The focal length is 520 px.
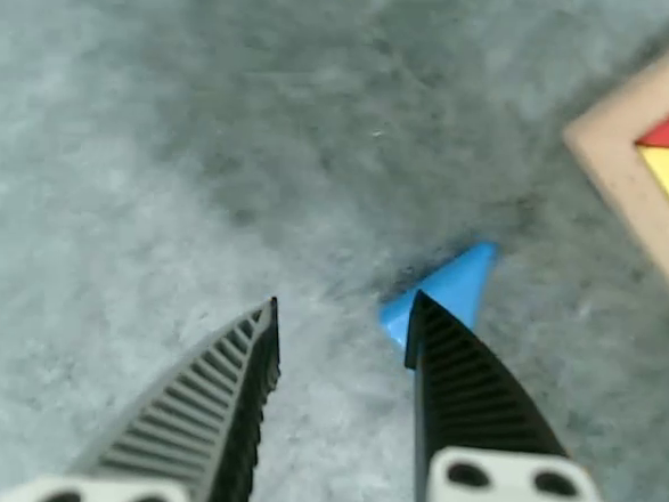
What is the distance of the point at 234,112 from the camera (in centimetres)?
14.7

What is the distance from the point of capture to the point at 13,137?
0.487 ft

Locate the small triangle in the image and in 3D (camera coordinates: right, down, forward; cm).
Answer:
(450, 290), at (3.5, 1.2, 15.7)

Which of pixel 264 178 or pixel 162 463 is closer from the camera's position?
pixel 162 463

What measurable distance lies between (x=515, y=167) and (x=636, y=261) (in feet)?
0.159

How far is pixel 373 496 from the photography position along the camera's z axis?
190 millimetres

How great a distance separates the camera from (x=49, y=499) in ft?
0.226

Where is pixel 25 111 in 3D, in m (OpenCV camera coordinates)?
(-0.088, -0.040, 0.146)

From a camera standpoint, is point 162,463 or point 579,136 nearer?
point 162,463

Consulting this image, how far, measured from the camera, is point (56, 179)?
6.05 inches

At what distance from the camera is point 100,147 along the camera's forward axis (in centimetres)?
15.0

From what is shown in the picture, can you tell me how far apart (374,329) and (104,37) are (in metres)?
0.116

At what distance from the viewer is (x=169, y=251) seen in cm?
16.1

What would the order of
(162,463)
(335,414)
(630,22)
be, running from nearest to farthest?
(162,463)
(630,22)
(335,414)

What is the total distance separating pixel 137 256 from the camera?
0.530 feet

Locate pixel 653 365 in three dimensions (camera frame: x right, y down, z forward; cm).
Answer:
(10.4, 3.7, 17.3)

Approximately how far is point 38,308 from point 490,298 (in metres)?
0.146

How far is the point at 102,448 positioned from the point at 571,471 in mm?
70

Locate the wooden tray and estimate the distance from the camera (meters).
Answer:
(627, 189), 0.145 meters
